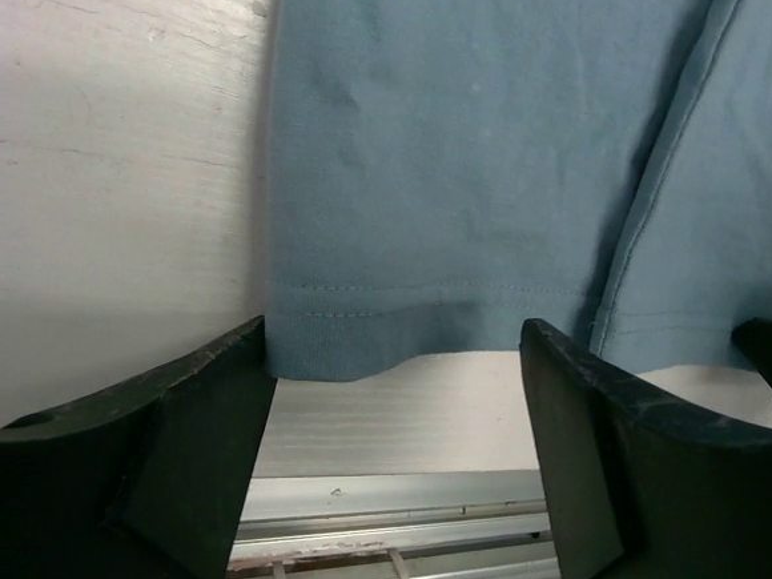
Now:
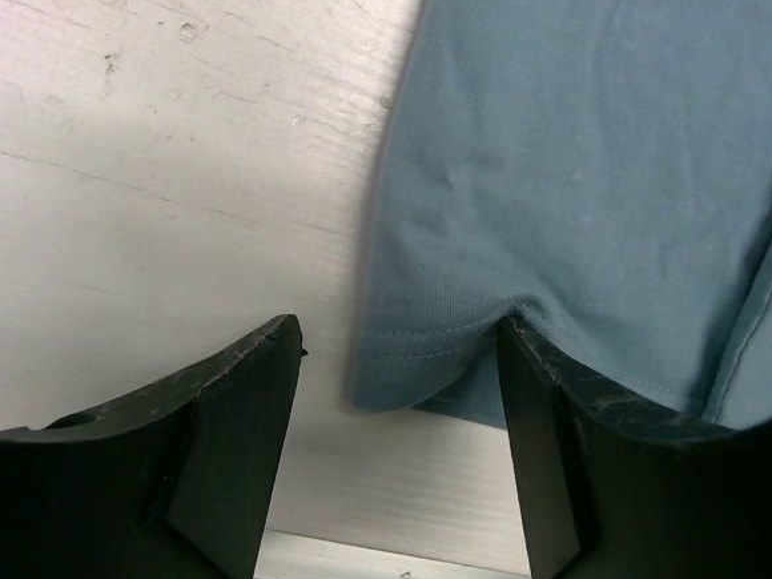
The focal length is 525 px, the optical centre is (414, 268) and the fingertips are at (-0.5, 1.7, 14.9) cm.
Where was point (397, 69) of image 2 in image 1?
out of view
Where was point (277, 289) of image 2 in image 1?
[161, 234]
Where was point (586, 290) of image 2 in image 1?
[490, 206]
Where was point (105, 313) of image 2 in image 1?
out of view
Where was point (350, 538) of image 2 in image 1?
[279, 471]
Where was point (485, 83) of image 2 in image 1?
out of view
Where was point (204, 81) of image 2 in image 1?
out of view
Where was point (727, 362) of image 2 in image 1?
[618, 260]
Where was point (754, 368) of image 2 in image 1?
[640, 262]
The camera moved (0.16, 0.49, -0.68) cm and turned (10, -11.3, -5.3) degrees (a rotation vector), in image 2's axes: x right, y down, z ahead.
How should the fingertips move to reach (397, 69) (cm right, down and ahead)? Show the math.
In image 1: out of view, so can't triangulate
Depth by eye ≈ 14.4 cm
Right of the camera = (x - centre x) · depth / focal length = (397 - 414) · 14.4 / 525 = -0.5 cm
Down from the camera = (y - centre y) · depth / focal length = (69 - 268) · 14.4 / 525 = -5.5 cm
Offset = (right, down, depth) - fingertips = (-0.5, -5.5, 14.4) - (-0.5, 1.7, 14.9) = (0.0, -7.2, -0.5) cm
Between the fingers? no
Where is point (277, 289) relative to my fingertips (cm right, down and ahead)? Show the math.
In image 1: (161, 234)
Lens distortion: small
Corrected for the turn = (161, 234) rotated by (-10, 11.3, 5.3) degrees = (279, 308)
Parallax in y = 308 - 289 = 19 px
Pixels from centre = 308 - 268 = 40 px
Depth = (focal length · move down - pixels from centre · move ahead) / parallax = (525 · 0.49 - 40 · (-0.68)) / 19 = (257.25 - (-27.2)) / 19 = 284.45 / 19 = 15.0 cm
Right of the camera = (x - centre x) · depth / focal length = (277 - 414) · 15.0 / 525 = -3.9 cm
Down from the camera = (y - centre y) · depth / focal length = (289 - 268) · 15.0 / 525 = 0.6 cm
Offset = (right, down, depth) - fingertips = (-3.9, 0.6, 15.0) - (-0.5, 1.7, 14.9) = (-3.4, -1.1, 0.1) cm
Between the fingers? maybe
